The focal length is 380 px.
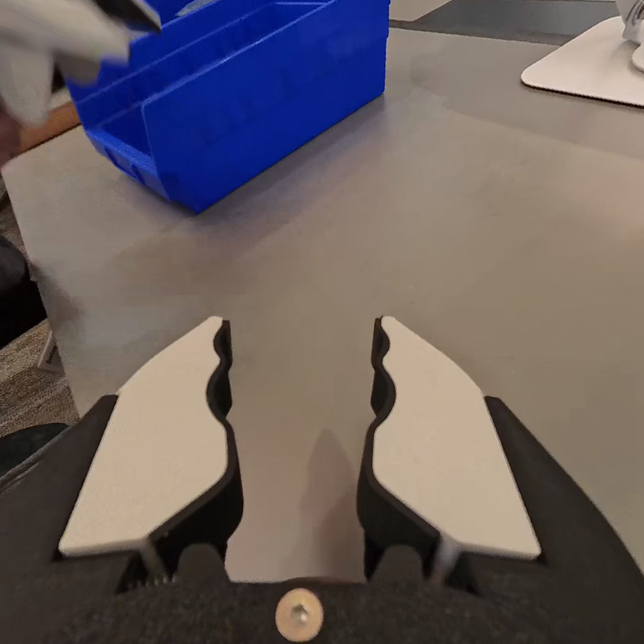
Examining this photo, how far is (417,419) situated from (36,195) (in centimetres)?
58.7

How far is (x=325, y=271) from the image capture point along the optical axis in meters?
0.29

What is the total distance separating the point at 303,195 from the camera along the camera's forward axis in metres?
0.36

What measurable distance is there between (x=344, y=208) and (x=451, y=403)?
270 millimetres

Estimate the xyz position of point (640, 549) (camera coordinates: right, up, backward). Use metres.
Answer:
(0.122, -0.088, -0.147)

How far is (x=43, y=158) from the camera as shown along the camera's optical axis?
57.1 centimetres

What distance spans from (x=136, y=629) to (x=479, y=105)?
466 millimetres

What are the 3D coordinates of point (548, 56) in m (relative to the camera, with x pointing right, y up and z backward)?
(0.230, 0.269, -0.427)

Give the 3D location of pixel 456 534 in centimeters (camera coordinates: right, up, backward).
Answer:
(2.2, -3.5, -6.1)

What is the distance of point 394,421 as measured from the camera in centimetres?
8.4

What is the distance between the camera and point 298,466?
0.19 meters

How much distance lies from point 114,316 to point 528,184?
0.34 m

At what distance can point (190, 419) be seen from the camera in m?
0.08

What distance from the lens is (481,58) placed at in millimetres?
470

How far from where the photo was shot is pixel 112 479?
6.7 centimetres

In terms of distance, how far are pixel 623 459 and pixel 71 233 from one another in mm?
490

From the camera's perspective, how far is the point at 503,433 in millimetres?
82

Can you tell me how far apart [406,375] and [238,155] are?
0.34 metres
